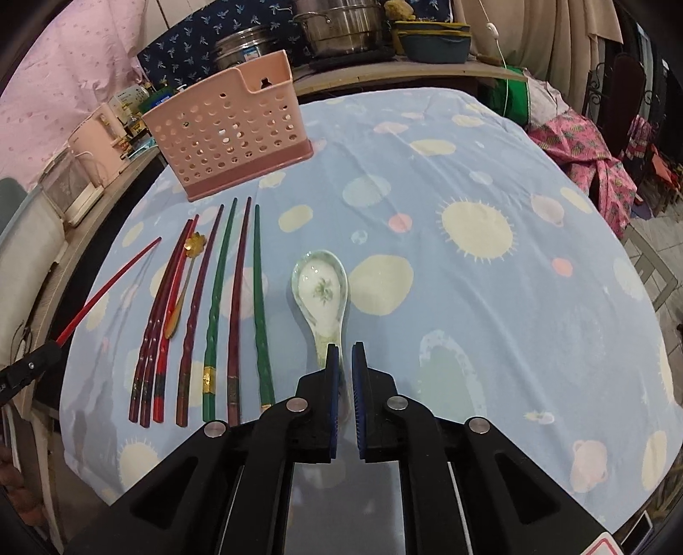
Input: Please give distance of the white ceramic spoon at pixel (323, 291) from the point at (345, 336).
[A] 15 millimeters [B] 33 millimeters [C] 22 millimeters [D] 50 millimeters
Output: [B] 33 millimeters
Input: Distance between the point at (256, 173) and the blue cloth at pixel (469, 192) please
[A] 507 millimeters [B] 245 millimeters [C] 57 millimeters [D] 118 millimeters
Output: [B] 245 millimeters
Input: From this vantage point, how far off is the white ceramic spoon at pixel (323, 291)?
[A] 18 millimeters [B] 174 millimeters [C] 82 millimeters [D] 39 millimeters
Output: [B] 174 millimeters
